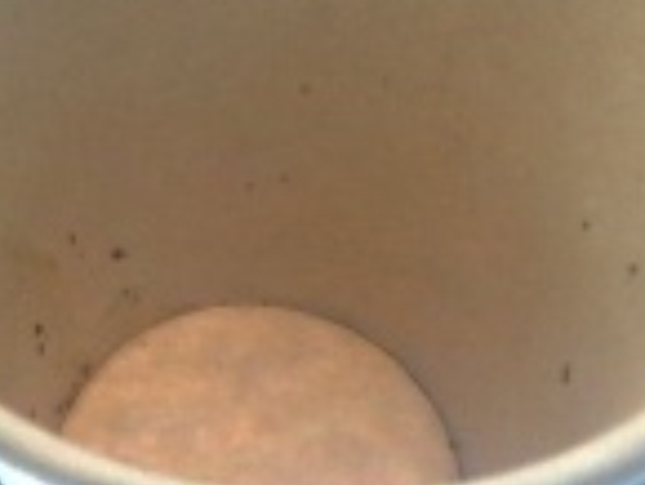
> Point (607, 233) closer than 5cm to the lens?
no
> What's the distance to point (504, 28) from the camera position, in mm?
about 97mm
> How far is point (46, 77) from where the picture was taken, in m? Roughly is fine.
about 0.10m
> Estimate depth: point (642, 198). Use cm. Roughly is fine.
about 9cm
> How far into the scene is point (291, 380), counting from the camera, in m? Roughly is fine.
about 0.15m
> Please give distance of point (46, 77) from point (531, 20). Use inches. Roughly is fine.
about 2in
